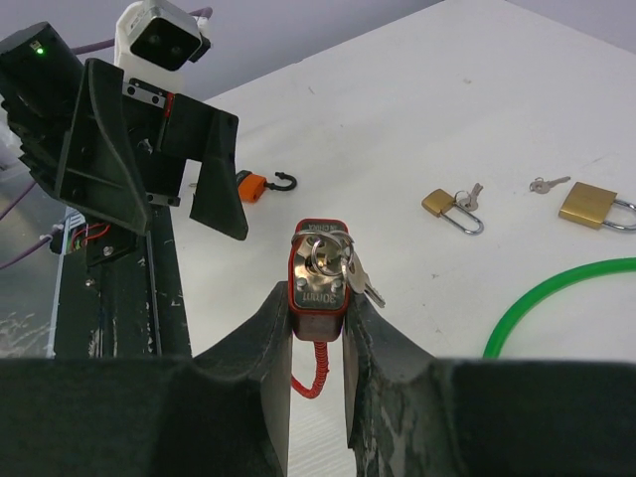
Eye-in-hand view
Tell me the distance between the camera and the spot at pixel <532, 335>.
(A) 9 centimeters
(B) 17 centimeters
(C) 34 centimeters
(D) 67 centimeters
C
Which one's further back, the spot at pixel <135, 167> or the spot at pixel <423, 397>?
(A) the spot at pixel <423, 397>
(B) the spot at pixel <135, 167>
B
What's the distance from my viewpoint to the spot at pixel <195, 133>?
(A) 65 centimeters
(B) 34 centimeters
B
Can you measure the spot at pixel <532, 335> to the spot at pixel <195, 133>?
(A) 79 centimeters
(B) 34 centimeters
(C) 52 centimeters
B
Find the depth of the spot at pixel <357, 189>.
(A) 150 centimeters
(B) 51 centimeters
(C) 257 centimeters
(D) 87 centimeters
B
